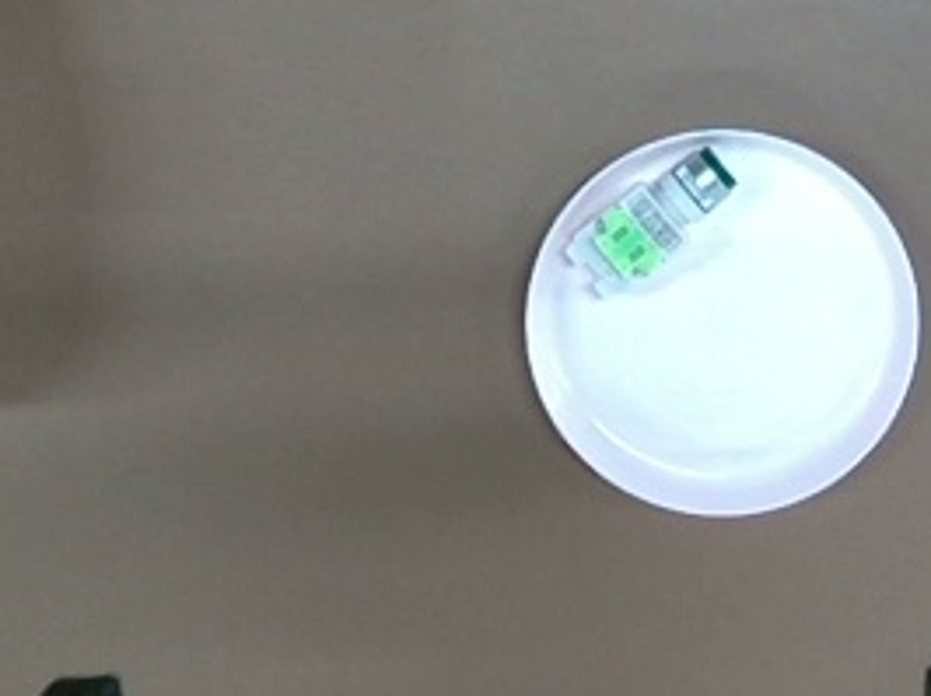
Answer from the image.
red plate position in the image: not in frame
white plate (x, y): (785, 407)
